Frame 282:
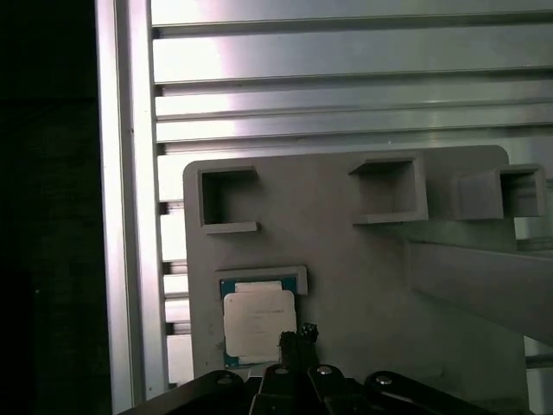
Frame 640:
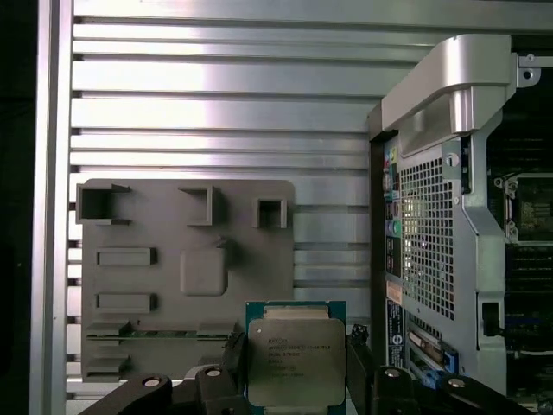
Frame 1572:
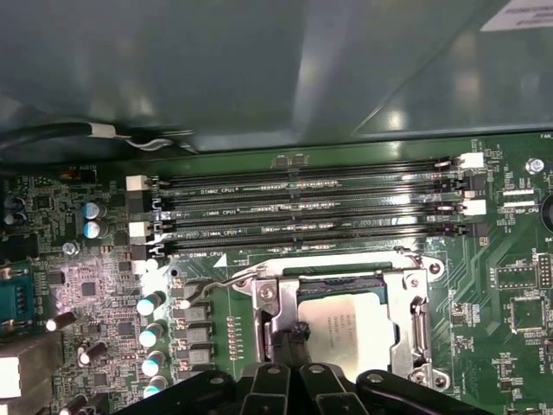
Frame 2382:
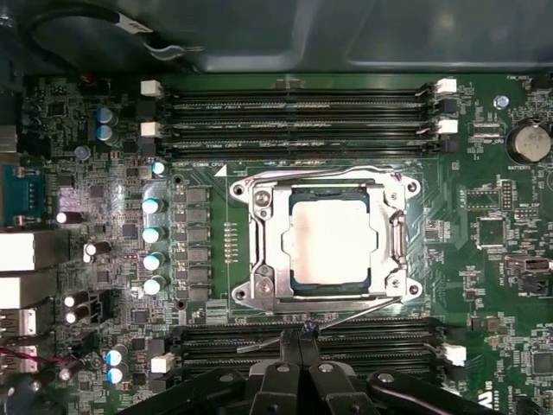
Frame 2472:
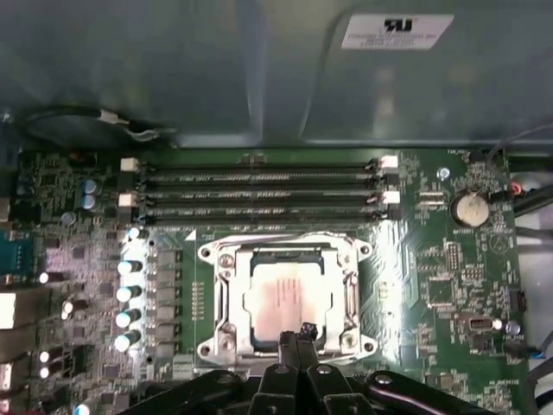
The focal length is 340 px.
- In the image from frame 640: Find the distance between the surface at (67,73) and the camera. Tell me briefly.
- It's about 36.0cm away.
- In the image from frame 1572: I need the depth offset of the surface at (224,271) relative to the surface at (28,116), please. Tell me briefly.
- By about 6.4cm.
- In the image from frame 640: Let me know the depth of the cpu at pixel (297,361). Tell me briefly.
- Roughly 14.9cm from the viewpoint.
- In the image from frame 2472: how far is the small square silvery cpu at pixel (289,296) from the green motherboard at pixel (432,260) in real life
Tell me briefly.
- About 9.1cm apart.
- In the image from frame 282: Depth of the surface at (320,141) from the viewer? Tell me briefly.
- Maybe 23.4cm.
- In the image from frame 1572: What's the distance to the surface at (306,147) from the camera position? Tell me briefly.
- 16.7cm from the camera.
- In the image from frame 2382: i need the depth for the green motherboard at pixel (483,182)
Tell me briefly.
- It's 19.1cm away.
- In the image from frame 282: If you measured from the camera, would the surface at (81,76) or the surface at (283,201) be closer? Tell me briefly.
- The surface at (283,201) is the nearer one.
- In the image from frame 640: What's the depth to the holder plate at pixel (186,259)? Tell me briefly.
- The depth is 21.7cm.
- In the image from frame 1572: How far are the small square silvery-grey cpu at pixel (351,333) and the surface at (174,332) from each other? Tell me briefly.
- Around 8.6cm, point to point.
